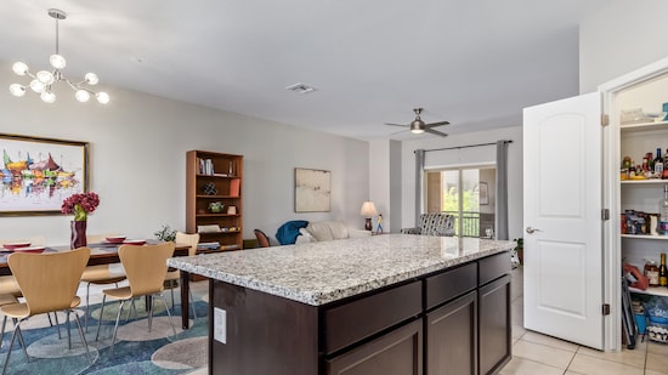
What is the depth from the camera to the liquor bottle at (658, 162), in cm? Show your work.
Edge pixels: (657, 147), (657, 178)
Real span across the line of sight ≈ 24.2 cm
Span in the image = 178 - 147 = 31 px
Focal length ≈ 370 px
Distance = focal length × real span / span in the image = 370 × 24.2 / 31 = 288.8 cm
